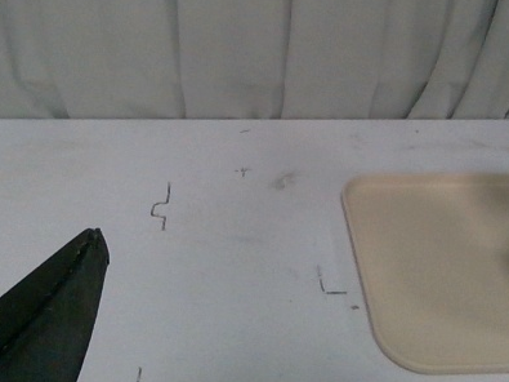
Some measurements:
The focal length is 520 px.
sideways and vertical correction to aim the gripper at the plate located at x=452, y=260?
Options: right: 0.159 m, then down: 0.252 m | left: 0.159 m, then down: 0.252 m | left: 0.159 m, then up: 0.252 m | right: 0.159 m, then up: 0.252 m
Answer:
right: 0.159 m, then down: 0.252 m
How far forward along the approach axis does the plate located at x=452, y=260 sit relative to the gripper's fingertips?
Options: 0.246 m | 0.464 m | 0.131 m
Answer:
0.246 m
